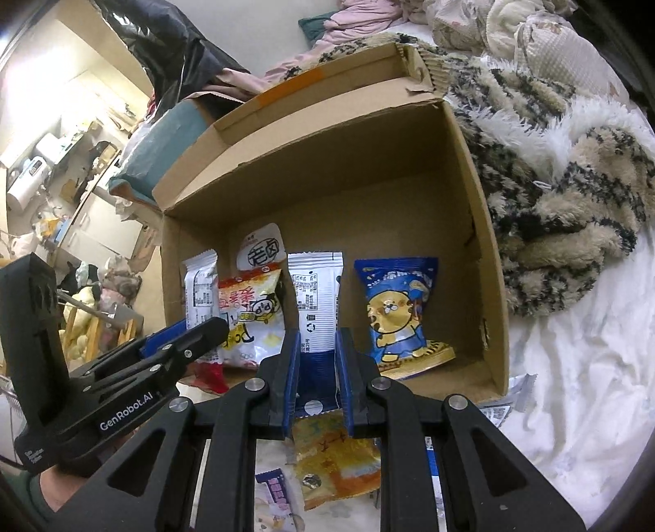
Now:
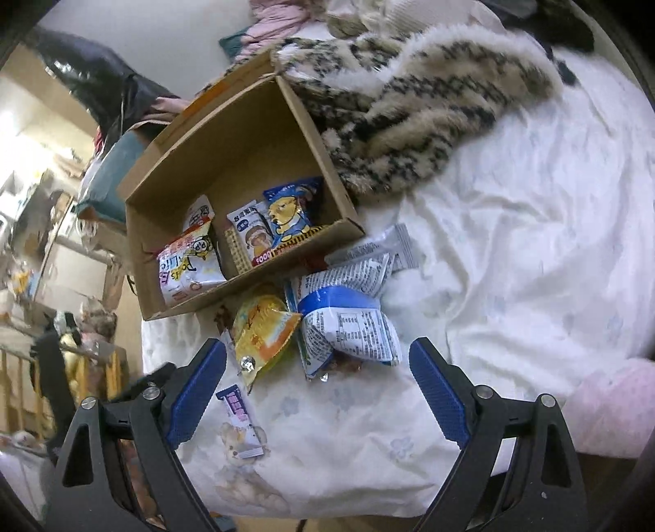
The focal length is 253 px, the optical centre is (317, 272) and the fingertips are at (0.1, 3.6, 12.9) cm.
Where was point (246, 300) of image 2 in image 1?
[324, 412]
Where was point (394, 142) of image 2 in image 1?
[558, 259]
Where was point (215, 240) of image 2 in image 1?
[282, 295]
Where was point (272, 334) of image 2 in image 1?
[353, 468]
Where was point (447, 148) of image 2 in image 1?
[596, 277]
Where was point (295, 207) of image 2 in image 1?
[409, 316]
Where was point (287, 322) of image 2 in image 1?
[379, 470]
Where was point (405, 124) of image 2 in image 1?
[575, 238]
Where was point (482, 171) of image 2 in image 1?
[612, 313]
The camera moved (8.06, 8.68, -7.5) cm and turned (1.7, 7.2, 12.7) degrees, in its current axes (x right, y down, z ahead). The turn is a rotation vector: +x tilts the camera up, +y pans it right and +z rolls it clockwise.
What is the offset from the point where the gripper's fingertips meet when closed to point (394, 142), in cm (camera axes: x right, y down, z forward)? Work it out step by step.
In image 1: (558, 259)
Lens distortion: too large to triangulate
Estimated depth ~ 22.2 cm
Right of the camera ~ 7.8 cm
Down from the camera ~ -13.1 cm
Offset = (right, down, depth) - fingertips = (7.8, -13.1, 22.2) - (0.1, 3.6, 12.9) = (7.7, -16.7, 9.3) cm
Would the fingertips close on that exact spot? no
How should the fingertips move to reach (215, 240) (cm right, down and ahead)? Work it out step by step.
In image 1: (282, 295)
Lens distortion: small
Corrected for the turn = (282, 295) rotated by (-1.7, -7.2, -12.7) degrees = (256, 314)
Shift in y = 314 - 240 = 74 px
Pixels from centre = 314 - 272 = 42 px
Depth = (focal length * move down - pixels from centre * move ahead) / shift = (253 * 8.68 - 42 * (-7.5)) / 74 = (2196.04 - (-315)) / 74 = 2511.04 / 74 = 33.9 cm
Right of the camera ~ -14.5 cm
Down from the camera ~ -4.6 cm
Offset = (right, down, depth) - fingertips = (-14.5, -4.6, 33.9) - (0.1, 3.6, 12.9) = (-14.6, -8.2, 21.0) cm
Would the fingertips close on that exact spot? no
